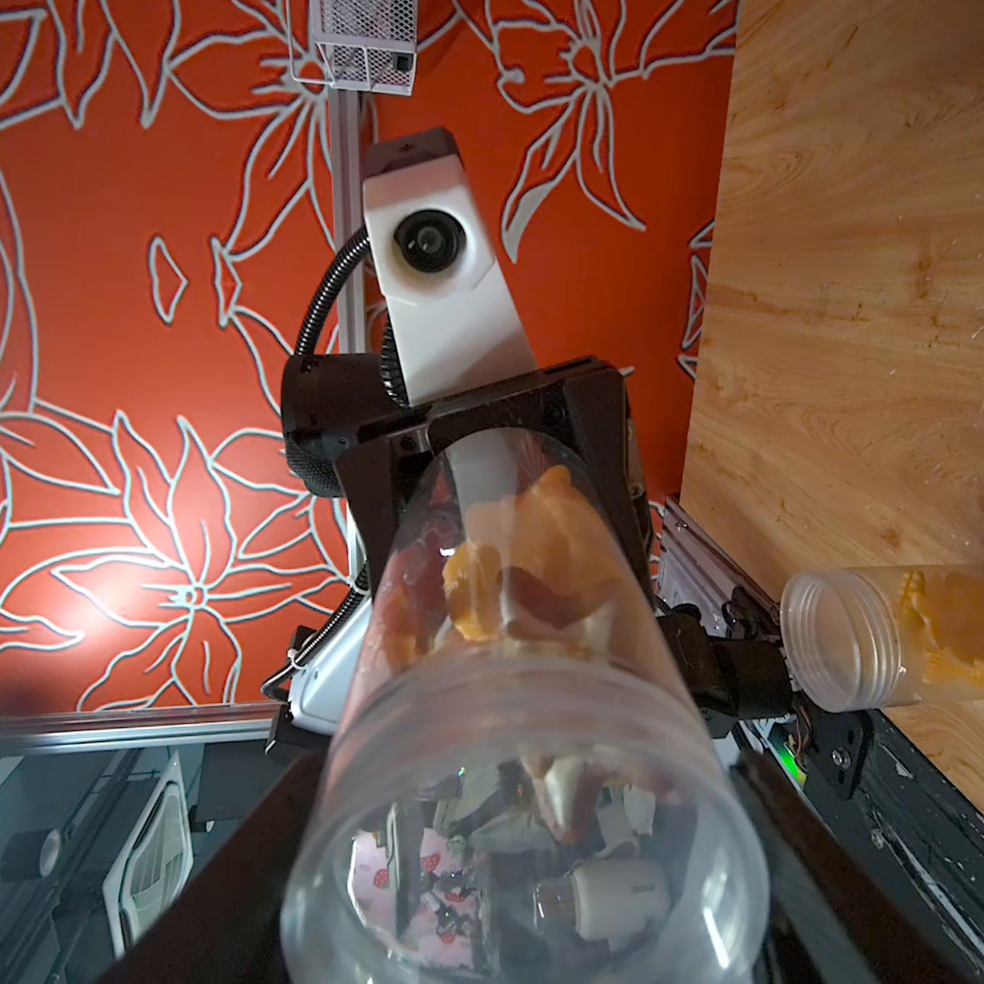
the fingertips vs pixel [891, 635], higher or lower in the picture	lower
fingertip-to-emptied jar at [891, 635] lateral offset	right: 16.5 cm
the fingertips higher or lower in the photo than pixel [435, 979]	higher
